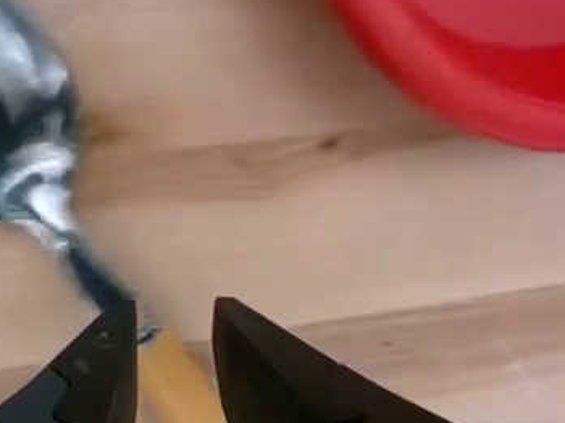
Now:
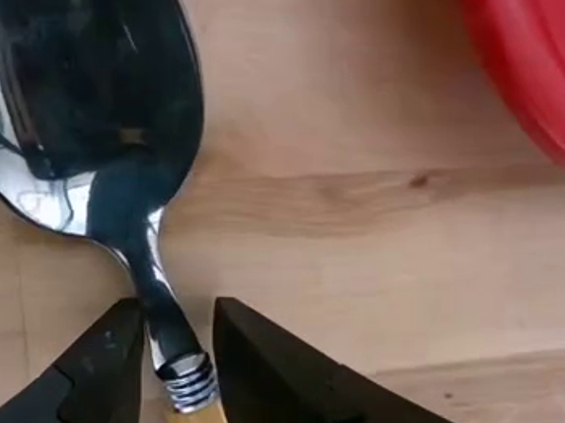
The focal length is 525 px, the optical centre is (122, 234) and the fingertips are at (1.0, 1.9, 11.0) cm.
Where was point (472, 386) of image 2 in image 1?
[408, 334]
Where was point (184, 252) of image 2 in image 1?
[108, 219]
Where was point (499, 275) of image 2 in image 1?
[420, 227]
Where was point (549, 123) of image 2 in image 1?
[430, 91]
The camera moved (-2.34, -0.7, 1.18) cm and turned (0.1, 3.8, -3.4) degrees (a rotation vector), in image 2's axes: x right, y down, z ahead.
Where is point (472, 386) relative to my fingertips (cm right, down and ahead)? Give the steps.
Same point in image 1: (408, 334)
Lens distortion: small
With the camera's turn undone = (408, 334) rotated by (-0.1, -3.8, 3.4) degrees = (358, 347)
Disparity in x = 358 - 472 = -114 px
Pixels from centre = 358 - 122 = 236 px
Depth = (focal length * move right - pixels from centre * move ahead) / disparity = (525 * (-2.34) - 236 * 1.18) / (-114) = (-1228.5 - 278.48) / (-114) = -1506.98 / (-114) = 13.2 cm
Right of the camera = (x - centre x) * depth / focal length = (472 - 122) * 13.2 / 525 = 8.8 cm
Down from the camera = (y - centre y) * depth / focal length = (386 - 234) * 13.2 / 525 = 3.8 cm
Offset = (right, down, depth) - fingertips = (8.8, 3.8, 13.2) - (1.0, 1.9, 11.0) = (7.8, 1.9, 2.2) cm
Between the fingers? no
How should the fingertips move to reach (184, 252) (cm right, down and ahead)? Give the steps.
Same point in image 1: (108, 219)
Lens distortion: small
With the camera's turn undone = (108, 219) rotated by (-0.1, -3.8, 3.4) degrees = (74, 218)
Disparity in x = 74 - 184 = -110 px
Pixels from centre = 74 - 122 = -48 px
Depth = (focal length * move right - pixels from centre * move ahead) / disparity = (525 * (-2.34) - (-48) * 1.18) / (-110) = (-1228.5 - (-56.64)) / (-110) = -1171.86 / (-110) = 10.7 cm
Right of the camera = (x - centre x) * depth / focal length = (184 - 122) * 10.7 / 525 = 1.3 cm
Down from the camera = (y - centre y) * depth / focal length = (252 - 234) * 10.7 / 525 = 0.4 cm
Offset = (right, down, depth) - fingertips = (1.3, 0.4, 10.7) - (1.0, 1.9, 11.0) = (0.3, -1.5, -0.3) cm
Between the fingers? maybe
